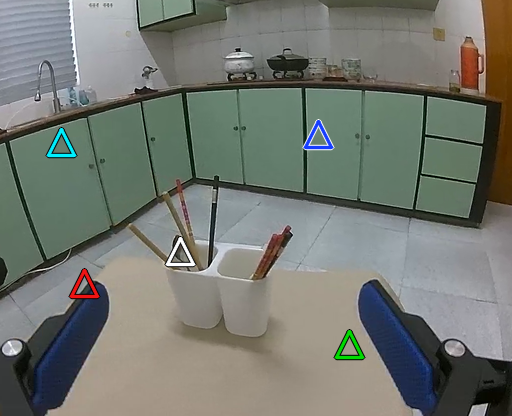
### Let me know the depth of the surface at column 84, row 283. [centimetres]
around 130 cm

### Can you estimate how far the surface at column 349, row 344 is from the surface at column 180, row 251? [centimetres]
around 29 cm

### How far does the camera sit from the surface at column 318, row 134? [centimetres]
around 180 cm

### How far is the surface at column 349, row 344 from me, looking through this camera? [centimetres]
around 40 cm

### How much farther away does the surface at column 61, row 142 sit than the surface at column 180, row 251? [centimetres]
around 88 cm

